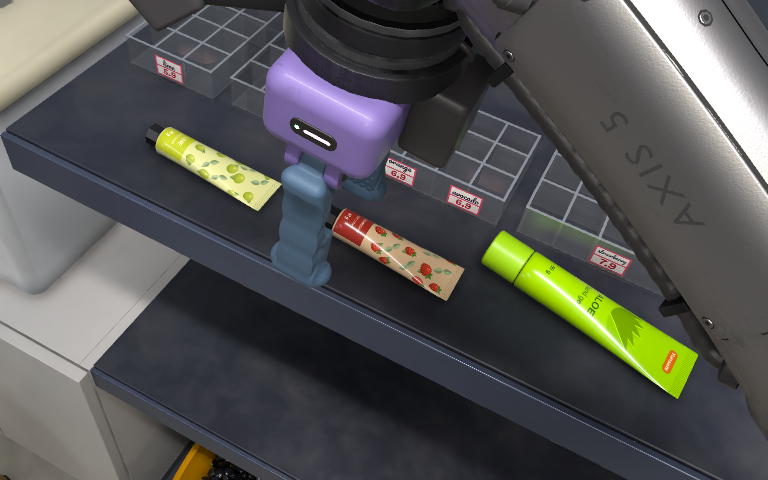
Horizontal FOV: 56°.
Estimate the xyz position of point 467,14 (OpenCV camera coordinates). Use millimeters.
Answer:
(24, -65, 210)

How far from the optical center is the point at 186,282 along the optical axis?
0.971 meters

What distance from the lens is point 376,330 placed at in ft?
1.717

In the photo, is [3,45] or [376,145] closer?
[376,145]

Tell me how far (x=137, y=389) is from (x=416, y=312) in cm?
48.4

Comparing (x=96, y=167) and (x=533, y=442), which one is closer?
(x=96, y=167)

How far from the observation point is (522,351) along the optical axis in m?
0.511

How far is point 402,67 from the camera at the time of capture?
244mm

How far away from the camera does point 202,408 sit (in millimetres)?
860

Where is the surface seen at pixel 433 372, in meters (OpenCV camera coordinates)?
(0.036, 0.096, 0.526)

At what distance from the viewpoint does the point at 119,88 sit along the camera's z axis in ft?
2.082

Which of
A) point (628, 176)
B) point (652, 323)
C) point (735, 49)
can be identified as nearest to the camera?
point (735, 49)

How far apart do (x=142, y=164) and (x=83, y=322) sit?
0.509 meters

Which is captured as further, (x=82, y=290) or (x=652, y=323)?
(x=82, y=290)

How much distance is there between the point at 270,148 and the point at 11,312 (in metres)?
0.598

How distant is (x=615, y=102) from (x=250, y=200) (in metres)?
0.409

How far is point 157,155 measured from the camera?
58.9 centimetres

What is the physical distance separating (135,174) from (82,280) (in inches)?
21.33

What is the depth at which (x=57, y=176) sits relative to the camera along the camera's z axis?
588 mm

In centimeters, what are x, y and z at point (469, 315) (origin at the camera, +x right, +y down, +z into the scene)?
(6.2, 5.4, 52.5)

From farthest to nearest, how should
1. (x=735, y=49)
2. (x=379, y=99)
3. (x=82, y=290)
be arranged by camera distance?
(x=82, y=290) > (x=379, y=99) > (x=735, y=49)

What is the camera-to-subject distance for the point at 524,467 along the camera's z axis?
33.89 inches

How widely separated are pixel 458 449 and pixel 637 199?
0.713m
